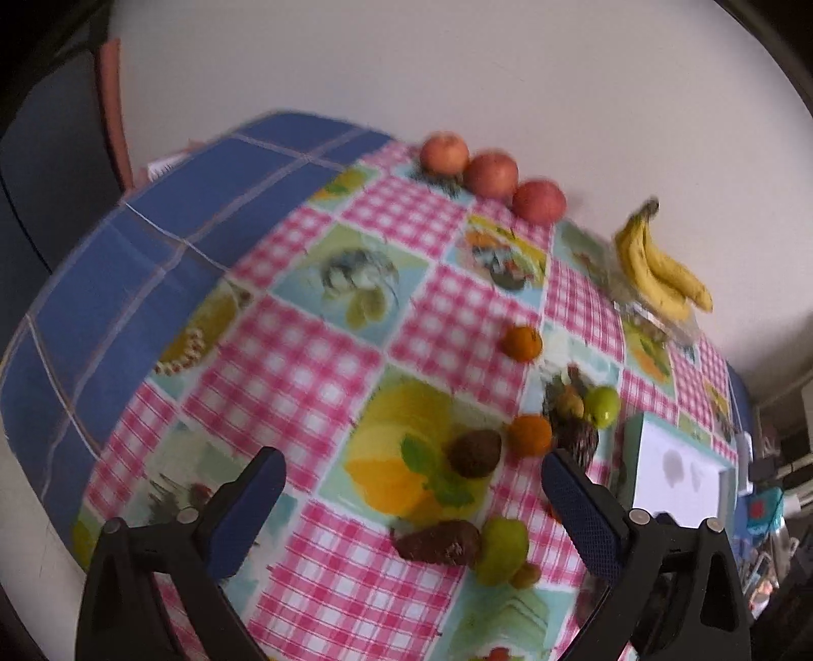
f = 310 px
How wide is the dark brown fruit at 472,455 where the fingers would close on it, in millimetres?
38 millimetres
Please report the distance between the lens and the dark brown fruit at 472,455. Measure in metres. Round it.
0.20 metres
